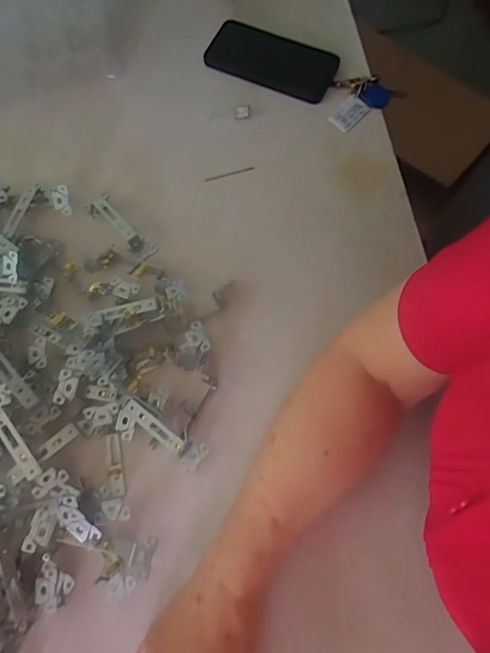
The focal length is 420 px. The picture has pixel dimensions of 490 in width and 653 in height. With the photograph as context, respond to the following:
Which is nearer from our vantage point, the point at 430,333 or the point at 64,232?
the point at 430,333

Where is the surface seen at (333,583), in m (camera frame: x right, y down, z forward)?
(0.086, 0.247, 0.409)

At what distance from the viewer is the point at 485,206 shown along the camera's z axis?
87.5 centimetres

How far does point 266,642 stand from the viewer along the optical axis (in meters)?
0.39

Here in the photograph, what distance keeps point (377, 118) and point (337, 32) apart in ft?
0.74

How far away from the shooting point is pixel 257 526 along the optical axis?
1.133 ft

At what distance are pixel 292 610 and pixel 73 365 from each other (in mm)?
316

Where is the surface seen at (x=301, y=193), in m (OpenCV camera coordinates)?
(0.067, -0.159, 0.507)

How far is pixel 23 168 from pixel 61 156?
59 mm

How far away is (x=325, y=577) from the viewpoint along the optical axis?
41.1 centimetres

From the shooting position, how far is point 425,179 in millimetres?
843

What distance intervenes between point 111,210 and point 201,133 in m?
0.15

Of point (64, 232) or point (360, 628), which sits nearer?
point (360, 628)

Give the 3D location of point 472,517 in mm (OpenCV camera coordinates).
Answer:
(143, 120, 267)

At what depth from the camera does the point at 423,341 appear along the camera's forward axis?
1.028ft

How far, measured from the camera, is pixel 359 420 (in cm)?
35.2

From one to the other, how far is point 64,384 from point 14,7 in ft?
1.30

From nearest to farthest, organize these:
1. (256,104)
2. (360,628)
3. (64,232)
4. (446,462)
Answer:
(446,462) < (360,628) < (64,232) < (256,104)

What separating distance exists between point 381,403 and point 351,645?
0.739 ft

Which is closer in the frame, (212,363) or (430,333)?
(430,333)

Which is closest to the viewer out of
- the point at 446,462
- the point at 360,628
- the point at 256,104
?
the point at 446,462

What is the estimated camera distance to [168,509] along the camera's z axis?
402mm

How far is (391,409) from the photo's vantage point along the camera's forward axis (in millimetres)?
367
